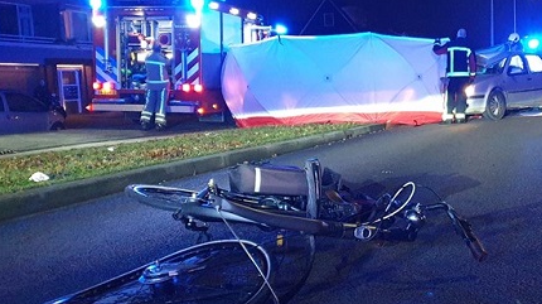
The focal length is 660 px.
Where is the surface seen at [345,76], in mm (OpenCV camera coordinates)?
(1847, -1860, 16237)

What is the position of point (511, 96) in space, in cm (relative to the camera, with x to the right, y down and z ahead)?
(615, -142, 1675)

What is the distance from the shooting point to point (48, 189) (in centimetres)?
728

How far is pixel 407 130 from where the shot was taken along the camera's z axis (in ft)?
49.4

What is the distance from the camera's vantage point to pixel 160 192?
4.89 m

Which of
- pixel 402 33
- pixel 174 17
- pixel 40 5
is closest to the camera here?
pixel 174 17

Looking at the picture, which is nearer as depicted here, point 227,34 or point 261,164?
point 261,164

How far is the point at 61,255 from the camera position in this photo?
5.41 metres

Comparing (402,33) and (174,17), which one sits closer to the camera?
(174,17)

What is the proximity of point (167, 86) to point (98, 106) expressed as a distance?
1868 millimetres

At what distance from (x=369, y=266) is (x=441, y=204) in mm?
785

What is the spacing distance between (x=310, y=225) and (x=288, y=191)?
30 centimetres

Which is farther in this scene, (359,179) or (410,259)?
(359,179)

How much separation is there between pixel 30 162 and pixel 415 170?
5.47 m

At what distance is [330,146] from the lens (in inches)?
496

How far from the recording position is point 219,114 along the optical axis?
673 inches

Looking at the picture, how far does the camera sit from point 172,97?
16.3 meters

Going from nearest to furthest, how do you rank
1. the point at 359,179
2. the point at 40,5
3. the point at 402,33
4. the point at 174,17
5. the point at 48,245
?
the point at 48,245 < the point at 359,179 < the point at 174,17 < the point at 40,5 < the point at 402,33

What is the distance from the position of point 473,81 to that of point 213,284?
504 inches

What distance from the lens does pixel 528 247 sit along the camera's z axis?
5130 mm

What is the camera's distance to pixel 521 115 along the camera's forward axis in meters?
17.7

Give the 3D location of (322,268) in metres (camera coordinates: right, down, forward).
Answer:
(0.37, 0.85, 4.79)

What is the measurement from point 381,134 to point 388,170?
564cm
